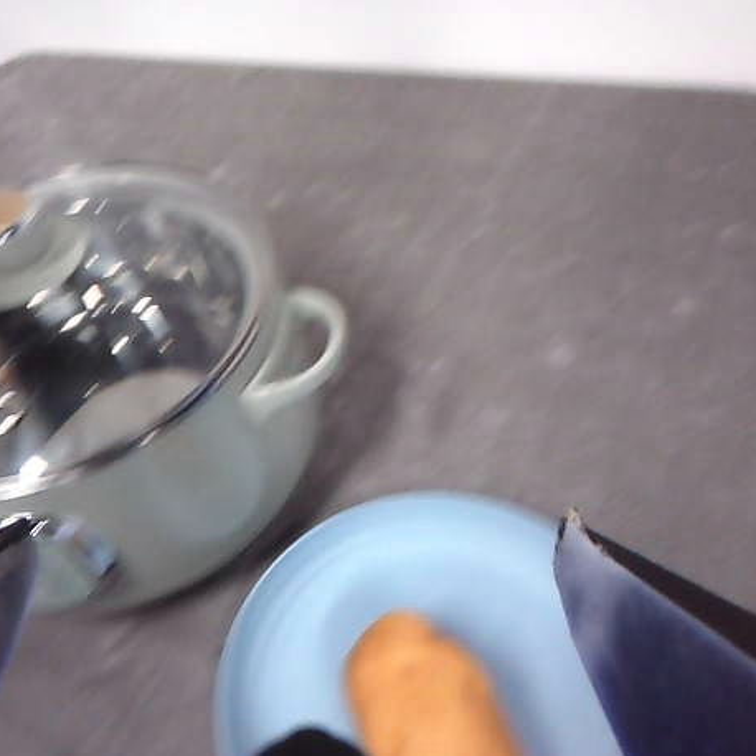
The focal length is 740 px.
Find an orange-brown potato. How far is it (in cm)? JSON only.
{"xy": [434, 727], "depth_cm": 29.4}
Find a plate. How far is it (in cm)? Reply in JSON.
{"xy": [459, 560], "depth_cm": 39.3}
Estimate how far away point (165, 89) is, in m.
0.832
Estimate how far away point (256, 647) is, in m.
0.373
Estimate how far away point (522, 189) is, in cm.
59.4
